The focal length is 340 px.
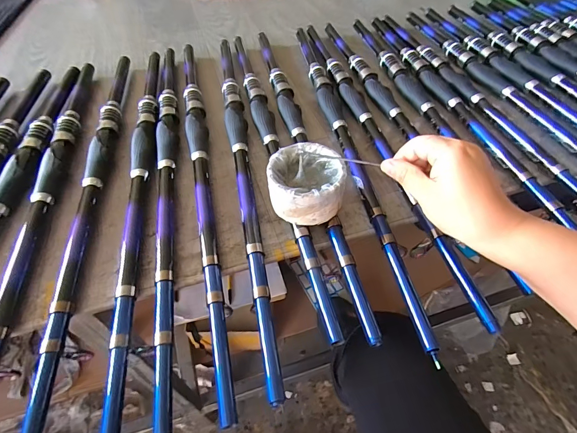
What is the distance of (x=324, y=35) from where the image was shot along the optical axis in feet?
2.306

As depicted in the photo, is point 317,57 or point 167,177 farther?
point 317,57

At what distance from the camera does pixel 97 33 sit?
761 millimetres

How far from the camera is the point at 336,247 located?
1.171 ft

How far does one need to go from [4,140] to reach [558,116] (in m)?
0.807

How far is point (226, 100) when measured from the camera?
1.741 feet

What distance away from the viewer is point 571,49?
625mm

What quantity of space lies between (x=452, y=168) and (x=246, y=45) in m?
0.577

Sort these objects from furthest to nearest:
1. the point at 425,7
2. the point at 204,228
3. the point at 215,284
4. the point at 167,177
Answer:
the point at 425,7 > the point at 167,177 > the point at 204,228 > the point at 215,284

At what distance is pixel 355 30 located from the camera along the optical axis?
70.6 centimetres

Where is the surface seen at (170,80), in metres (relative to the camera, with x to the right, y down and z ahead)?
(-0.204, -0.234, 0.583)

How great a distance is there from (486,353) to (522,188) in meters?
0.812

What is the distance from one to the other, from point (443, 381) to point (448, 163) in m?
0.302

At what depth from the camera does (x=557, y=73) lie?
56.9 centimetres

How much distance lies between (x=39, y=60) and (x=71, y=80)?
0.136m

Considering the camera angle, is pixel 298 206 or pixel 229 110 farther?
pixel 229 110

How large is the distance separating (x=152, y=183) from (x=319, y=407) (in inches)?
32.44

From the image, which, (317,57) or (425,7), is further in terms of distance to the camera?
(425,7)

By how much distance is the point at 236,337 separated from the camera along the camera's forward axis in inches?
36.95

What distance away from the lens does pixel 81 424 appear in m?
0.938

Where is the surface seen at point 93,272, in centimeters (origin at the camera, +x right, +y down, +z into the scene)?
(-20.9, 6.0, 36.1)

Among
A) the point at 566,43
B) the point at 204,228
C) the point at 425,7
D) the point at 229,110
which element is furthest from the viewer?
the point at 425,7

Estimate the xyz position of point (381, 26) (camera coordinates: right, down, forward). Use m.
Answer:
(0.195, -0.399, 0.709)
